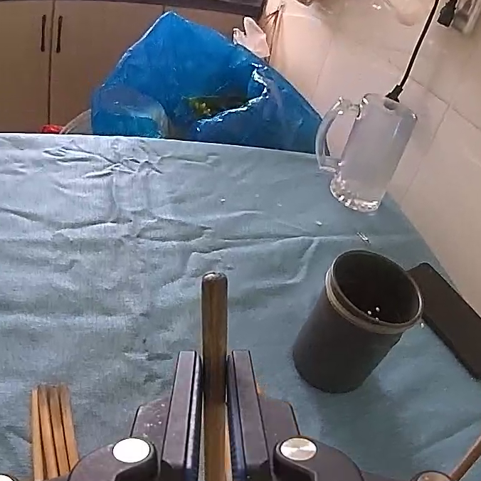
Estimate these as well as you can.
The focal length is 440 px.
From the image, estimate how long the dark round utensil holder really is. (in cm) around 12.5 centimetres
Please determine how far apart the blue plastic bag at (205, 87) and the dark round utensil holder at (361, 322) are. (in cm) around 70.1 centimetres
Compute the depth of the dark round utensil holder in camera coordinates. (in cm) around 29.7 centimetres
